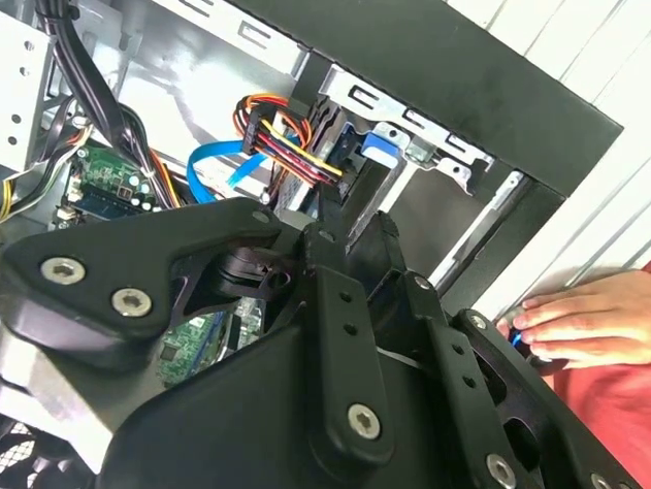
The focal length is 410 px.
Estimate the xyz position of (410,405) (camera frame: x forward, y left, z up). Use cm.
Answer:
(8.0, -1.6, -3.1)

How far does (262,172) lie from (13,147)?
19.9 centimetres

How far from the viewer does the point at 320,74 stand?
157 mm

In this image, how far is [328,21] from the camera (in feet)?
0.473

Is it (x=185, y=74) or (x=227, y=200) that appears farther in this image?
(x=185, y=74)

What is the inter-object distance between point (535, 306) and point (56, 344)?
0.453 meters

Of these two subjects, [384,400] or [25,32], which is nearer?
[384,400]

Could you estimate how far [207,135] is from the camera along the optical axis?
334 millimetres

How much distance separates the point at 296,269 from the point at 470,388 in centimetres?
5.3

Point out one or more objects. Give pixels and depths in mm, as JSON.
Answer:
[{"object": "drive cage", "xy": [408, 163], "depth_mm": 192}]

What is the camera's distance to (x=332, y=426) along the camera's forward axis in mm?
59

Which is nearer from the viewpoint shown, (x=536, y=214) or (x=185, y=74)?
(x=536, y=214)

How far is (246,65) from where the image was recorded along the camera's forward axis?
1.016 feet

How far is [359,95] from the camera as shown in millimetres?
162

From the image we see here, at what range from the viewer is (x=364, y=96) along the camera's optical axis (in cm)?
16.2

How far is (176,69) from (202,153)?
15.7 centimetres

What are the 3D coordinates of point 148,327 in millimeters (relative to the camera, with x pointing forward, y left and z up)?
(65, 28, -13)

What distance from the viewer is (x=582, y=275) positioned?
0.432m
